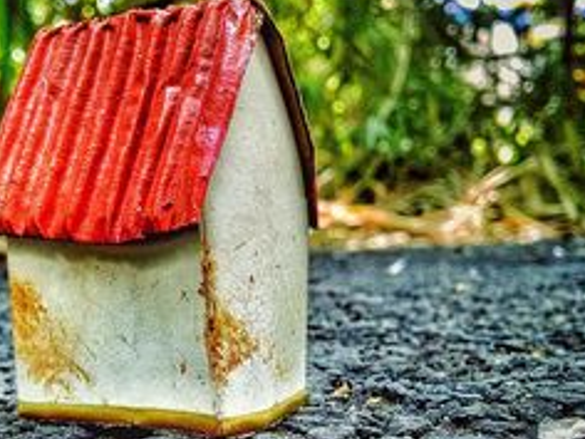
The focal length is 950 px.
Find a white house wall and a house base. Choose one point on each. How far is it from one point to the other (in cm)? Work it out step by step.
White house wall: at (256, 254), depth ≈ 17.8 cm
House base: at (164, 417), depth ≈ 18.2 cm
Difference in the image plane ≈ 3.5 cm
Depth difference = 18.2 − 17.8 = 0.4 cm
Distance = √(difference in the image plane² + depth difference²) = √(3.5² + 0.4²) = 3.5 cm
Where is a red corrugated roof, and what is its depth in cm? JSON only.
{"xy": [127, 122], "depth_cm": 17.9}
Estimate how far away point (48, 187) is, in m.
0.181
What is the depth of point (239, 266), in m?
0.174
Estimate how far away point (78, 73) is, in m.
0.191
